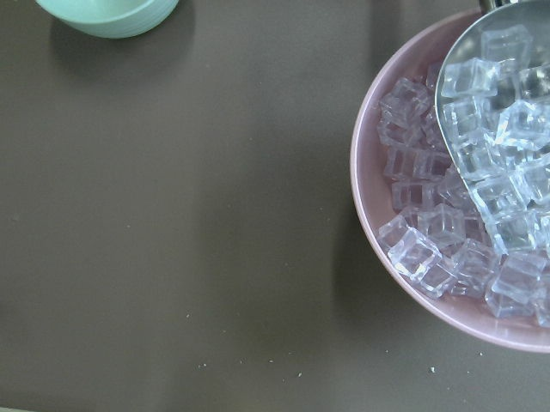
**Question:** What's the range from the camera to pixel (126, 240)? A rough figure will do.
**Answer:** 33 cm

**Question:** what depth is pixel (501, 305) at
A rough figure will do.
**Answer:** 25 cm

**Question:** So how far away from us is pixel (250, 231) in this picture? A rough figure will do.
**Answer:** 33 cm

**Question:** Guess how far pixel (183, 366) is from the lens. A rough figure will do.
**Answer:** 31 cm

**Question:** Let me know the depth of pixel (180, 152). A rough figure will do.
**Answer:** 34 cm

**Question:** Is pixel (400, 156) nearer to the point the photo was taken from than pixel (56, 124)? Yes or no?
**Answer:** yes

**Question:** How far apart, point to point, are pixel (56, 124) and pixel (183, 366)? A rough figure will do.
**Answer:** 24 cm

